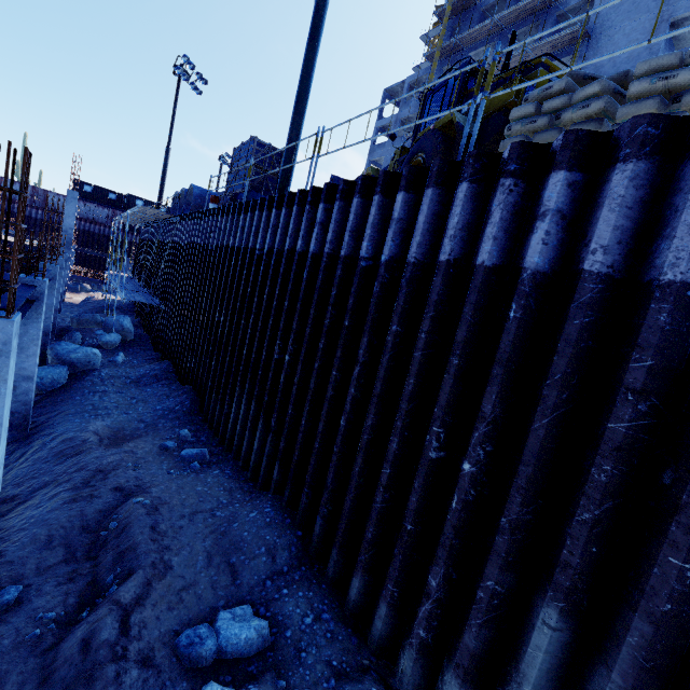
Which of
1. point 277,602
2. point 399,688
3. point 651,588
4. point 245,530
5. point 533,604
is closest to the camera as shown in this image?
point 651,588

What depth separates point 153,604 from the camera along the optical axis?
425 centimetres

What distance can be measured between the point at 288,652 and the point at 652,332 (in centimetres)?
490

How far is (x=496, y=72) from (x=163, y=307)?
34.3 m

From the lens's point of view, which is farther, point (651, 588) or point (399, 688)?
point (399, 688)

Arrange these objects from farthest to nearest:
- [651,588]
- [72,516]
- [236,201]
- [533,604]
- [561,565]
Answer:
1. [236,201]
2. [72,516]
3. [533,604]
4. [561,565]
5. [651,588]

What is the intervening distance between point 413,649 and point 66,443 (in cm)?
857

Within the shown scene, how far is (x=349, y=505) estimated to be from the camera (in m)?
4.77

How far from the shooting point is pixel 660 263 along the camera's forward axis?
2508 mm

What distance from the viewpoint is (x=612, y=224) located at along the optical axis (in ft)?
8.96

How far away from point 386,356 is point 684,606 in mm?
3220

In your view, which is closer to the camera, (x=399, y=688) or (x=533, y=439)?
(x=533, y=439)

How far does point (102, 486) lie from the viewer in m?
6.58

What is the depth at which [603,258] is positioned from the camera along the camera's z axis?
2.77m

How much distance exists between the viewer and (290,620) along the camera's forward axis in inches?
171

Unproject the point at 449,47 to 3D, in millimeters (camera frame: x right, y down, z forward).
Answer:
(10291, -29379, 34125)

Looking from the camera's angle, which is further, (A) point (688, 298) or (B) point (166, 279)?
(B) point (166, 279)

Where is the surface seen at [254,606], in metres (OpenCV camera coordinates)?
(-1.17, 3.41, 4.50)

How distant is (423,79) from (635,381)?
48298 mm

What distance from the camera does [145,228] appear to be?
24.3 m

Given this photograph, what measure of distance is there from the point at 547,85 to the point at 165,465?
9259 mm

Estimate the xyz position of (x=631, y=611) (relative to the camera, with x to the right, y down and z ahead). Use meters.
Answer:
(2.01, 1.88, 2.43)

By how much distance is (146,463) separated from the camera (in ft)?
24.3
